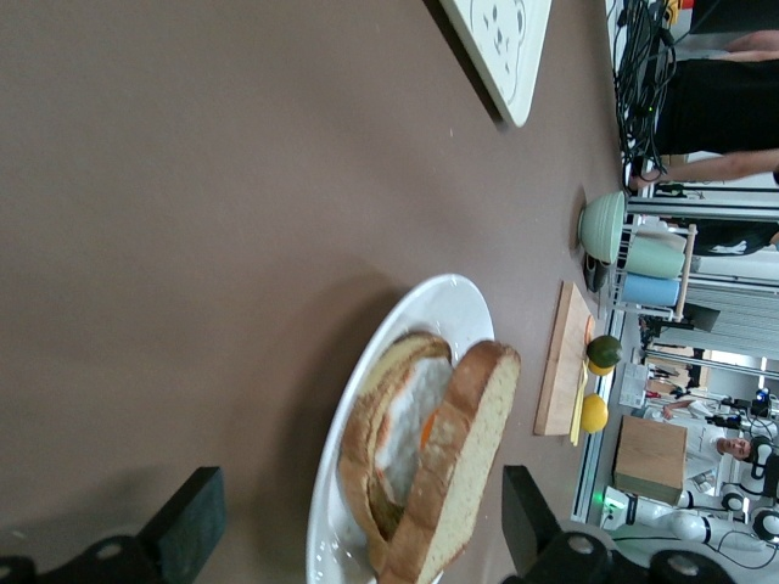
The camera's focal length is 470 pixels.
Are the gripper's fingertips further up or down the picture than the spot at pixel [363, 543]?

up

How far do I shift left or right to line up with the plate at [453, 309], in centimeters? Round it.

5 centimeters to the right

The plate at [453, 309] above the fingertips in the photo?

yes

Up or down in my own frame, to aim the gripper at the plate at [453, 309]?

up

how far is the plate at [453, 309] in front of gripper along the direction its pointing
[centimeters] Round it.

15 centimeters

